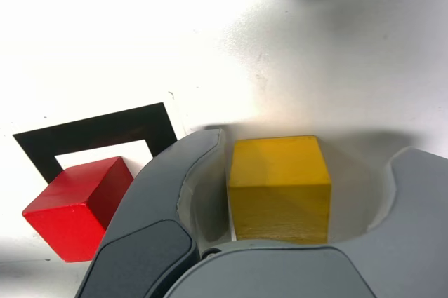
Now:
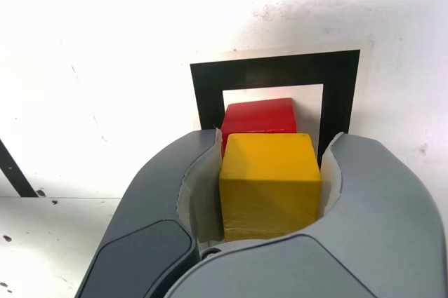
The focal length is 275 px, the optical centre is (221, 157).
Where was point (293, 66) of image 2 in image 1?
[107, 126]
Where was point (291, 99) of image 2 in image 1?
[120, 157]
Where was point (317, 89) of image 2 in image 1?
[140, 144]
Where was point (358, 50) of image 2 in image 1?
[161, 103]
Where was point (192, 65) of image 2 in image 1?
[14, 135]
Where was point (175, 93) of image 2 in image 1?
[13, 162]
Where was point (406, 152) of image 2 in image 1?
hidden
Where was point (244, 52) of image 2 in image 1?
[53, 118]
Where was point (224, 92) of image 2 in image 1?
[56, 157]
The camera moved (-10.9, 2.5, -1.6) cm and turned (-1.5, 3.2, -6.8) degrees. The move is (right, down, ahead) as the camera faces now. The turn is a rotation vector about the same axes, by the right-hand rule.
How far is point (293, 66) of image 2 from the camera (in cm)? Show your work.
Match in image 1: (107, 126)
Lens distortion: small
With the camera's turn undone = (107, 126) rotated by (1.5, -3.2, 6.8) degrees = (93, 103)
Shift in x = 93 - 293 = -200 px
Pixels from centre = 93 - 221 = -128 px
Depth = (focal length * move right - pixels from centre * move ahead) / shift = (275 * (-10.9) - (-128) * (-1.6)) / (-200) = (-2997.5 - 204.8) / (-200) = -3202.3 / (-200) = 16.0 cm
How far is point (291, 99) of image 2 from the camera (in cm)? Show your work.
Match in image 1: (120, 157)
Lens distortion: small
With the camera's turn undone = (120, 157) rotated by (1.5, -3.2, 6.8) degrees = (103, 137)
Shift in x = 103 - 291 = -188 px
Pixels from centre = 103 - 221 = -118 px
Depth = (focal length * move right - pixels from centre * move ahead) / shift = (275 * (-10.9) - (-118) * (-1.6)) / (-188) = (-2997.5 - 188.8) / (-188) = -3186.3 / (-188) = 16.9 cm
